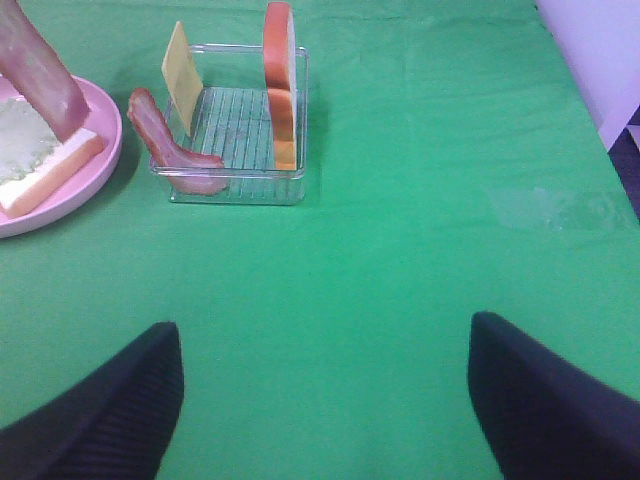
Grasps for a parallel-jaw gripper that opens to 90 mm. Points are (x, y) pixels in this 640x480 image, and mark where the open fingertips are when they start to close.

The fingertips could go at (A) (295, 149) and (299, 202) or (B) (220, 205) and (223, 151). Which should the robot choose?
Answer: B

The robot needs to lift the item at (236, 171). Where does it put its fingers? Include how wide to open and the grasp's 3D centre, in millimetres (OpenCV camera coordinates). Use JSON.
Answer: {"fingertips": [[191, 202], [222, 154]], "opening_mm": 65, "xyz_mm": [-104, -41, 463]}

